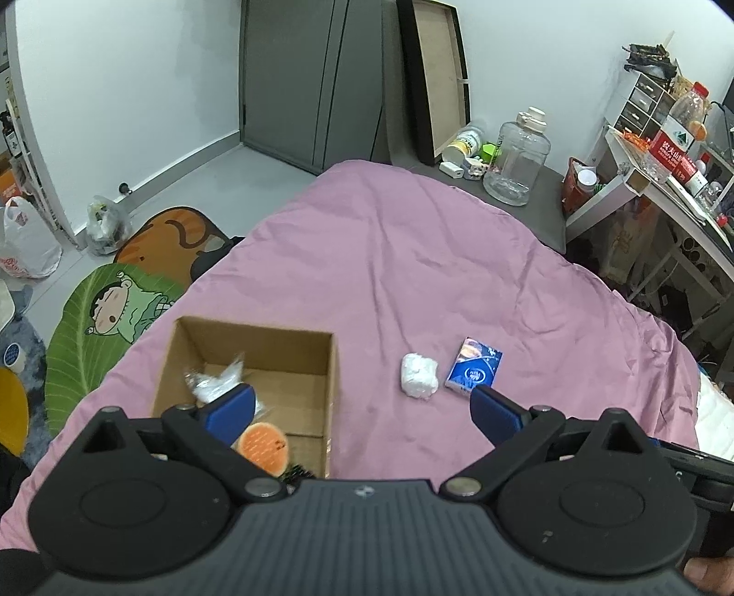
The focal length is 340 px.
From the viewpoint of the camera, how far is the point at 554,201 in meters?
0.745

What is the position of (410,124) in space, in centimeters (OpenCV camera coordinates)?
(10.6, -41.3, 69.3)

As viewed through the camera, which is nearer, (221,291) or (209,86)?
(221,291)

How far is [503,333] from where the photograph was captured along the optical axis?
0.433 meters

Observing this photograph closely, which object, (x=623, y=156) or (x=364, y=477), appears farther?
(x=623, y=156)

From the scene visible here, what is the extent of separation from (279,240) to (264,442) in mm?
286

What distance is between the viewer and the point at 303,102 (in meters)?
1.159

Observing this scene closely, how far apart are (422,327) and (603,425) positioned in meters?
0.345

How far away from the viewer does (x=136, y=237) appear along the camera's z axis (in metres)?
1.006

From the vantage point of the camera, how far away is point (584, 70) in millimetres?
612

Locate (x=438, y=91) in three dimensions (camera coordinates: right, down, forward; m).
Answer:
(0.182, -0.520, 0.698)

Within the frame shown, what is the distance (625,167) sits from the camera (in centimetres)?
42.8

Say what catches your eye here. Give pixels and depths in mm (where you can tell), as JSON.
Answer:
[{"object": "open cardboard box", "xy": [293, 339], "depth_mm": 300}, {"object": "pink bedsheet", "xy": [413, 256], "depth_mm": 485}, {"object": "blue tissue pack", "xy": [473, 370], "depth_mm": 376}, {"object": "white wrapped wad", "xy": [419, 375], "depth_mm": 349}, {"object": "cluttered white desk", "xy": [661, 183]}, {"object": "clear crinkled plastic packet", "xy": [213, 383]}]

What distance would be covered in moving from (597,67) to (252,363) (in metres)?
1.052

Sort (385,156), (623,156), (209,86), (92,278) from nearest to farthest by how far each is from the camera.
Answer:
(623,156)
(385,156)
(92,278)
(209,86)

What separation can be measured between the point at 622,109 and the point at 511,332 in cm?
65.5

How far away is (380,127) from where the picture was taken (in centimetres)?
108.7

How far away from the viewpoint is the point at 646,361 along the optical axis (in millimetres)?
433
